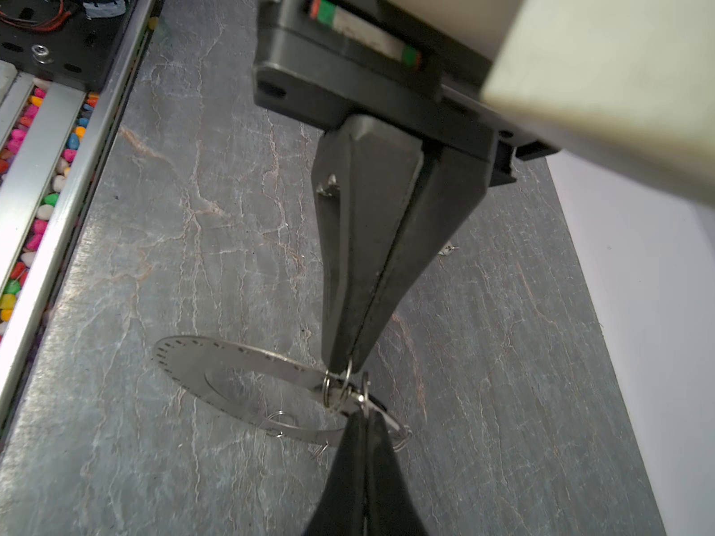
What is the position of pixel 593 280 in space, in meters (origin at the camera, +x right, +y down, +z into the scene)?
(0.441, 0.021, 0.556)

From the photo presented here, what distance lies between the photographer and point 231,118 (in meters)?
0.309

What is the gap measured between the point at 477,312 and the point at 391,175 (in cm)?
34.6

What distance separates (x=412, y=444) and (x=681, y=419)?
46.0 centimetres

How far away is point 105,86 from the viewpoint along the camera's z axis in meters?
0.263

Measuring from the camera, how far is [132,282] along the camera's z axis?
22.6 centimetres

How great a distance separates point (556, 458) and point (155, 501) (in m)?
0.413

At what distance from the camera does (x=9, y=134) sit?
0.223 m

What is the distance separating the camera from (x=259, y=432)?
0.232m

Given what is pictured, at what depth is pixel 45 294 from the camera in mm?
205

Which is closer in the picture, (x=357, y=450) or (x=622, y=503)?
(x=357, y=450)

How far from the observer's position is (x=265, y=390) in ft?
0.796

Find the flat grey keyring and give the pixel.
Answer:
(208,366)

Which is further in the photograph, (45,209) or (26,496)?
(45,209)

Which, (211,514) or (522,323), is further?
(522,323)

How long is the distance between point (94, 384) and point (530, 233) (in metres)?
0.575

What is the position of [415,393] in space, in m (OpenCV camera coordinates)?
(0.059, 0.117, 0.306)

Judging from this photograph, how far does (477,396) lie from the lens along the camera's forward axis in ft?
1.122
